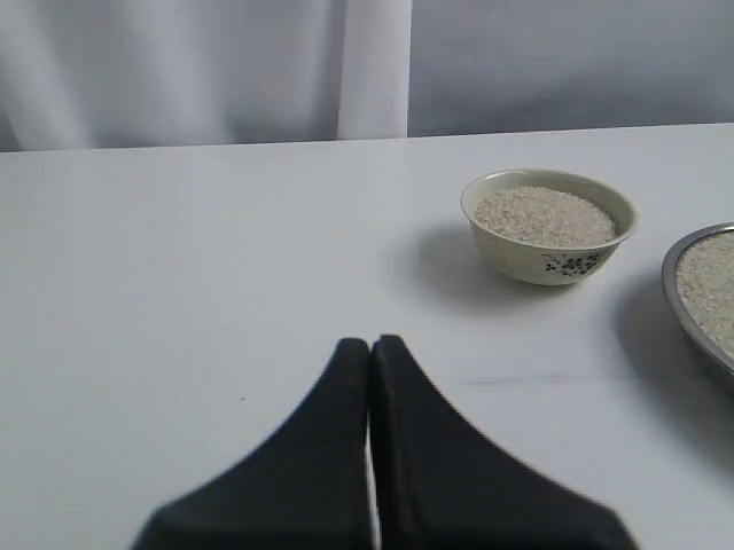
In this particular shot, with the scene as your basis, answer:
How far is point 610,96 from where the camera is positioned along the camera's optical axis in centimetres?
70.5

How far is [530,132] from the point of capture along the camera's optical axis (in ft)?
2.28

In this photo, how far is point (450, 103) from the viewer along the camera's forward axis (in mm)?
688

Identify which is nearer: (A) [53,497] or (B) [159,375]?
(A) [53,497]

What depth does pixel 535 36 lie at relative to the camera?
25.49 inches

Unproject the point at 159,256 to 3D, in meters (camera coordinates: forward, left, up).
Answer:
(0.473, 0.171, -0.005)

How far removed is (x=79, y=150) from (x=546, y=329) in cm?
56.2

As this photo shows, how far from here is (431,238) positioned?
1.586 ft

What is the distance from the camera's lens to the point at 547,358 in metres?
0.36

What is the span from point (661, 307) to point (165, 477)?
1.110 ft

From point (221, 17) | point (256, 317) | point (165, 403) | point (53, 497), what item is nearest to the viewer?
point (53, 497)

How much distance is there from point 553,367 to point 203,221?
32.5 cm

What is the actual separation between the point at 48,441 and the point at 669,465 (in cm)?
33.6

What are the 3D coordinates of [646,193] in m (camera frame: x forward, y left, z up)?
(0.542, -0.268, 0.054)

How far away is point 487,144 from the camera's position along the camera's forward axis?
2.115ft

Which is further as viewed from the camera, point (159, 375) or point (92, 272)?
point (92, 272)

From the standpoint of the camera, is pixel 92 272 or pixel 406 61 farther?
pixel 406 61

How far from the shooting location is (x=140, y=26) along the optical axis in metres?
0.60

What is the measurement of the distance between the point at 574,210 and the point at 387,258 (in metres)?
0.15

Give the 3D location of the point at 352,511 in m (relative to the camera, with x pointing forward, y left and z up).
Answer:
(0.058, 0.001, -0.027)

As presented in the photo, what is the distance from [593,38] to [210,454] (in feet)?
1.99

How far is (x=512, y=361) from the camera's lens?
0.36m

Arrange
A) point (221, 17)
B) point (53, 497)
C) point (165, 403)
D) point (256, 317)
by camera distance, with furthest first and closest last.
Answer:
point (221, 17)
point (256, 317)
point (165, 403)
point (53, 497)
